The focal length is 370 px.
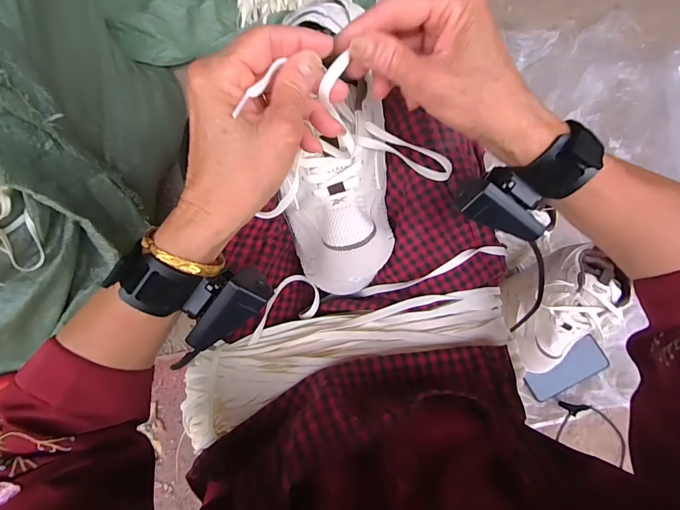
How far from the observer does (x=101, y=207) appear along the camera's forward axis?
569 millimetres

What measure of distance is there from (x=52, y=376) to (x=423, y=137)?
1.131ft

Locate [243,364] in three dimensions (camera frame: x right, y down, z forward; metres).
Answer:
(-0.094, 0.107, 0.357)

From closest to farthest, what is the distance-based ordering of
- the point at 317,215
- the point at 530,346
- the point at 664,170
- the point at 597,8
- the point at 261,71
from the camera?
the point at 261,71 → the point at 317,215 → the point at 530,346 → the point at 664,170 → the point at 597,8

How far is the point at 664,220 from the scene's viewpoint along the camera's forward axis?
24.1 cm

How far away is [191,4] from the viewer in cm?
80.2

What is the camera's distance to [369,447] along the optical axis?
24.9 centimetres

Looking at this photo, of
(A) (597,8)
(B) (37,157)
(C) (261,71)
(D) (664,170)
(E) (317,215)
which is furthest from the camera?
(A) (597,8)

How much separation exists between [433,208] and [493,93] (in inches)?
5.55

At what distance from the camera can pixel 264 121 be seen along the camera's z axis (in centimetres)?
21.3

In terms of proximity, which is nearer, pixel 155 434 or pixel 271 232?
pixel 271 232

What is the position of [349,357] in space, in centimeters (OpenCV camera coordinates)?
(0.8, 9.4, 33.6)

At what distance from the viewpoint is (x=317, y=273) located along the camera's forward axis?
37.6 centimetres

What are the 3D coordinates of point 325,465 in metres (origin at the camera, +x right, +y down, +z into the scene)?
(-0.010, 0.139, 0.243)

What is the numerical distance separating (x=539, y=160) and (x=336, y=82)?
0.14 meters

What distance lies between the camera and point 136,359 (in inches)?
9.64

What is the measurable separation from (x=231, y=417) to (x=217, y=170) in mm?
257

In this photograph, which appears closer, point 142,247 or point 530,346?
point 142,247

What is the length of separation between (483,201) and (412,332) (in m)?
0.14

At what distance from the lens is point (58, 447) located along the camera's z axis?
0.23 metres

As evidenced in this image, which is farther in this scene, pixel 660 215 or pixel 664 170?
pixel 664 170

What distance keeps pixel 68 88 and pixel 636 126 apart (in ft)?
3.41

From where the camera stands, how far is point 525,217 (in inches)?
10.89
